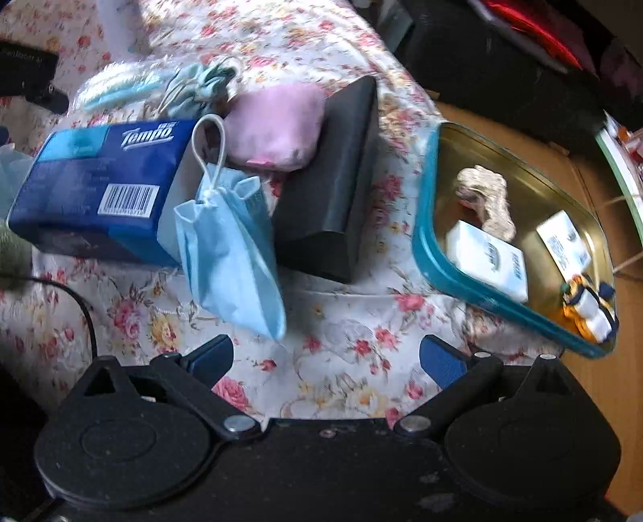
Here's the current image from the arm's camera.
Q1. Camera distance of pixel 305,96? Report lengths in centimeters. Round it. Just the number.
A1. 20

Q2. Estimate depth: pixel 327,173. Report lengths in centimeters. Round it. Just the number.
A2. 17

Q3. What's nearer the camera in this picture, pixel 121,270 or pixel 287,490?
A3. pixel 287,490

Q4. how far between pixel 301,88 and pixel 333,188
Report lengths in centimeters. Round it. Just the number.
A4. 10

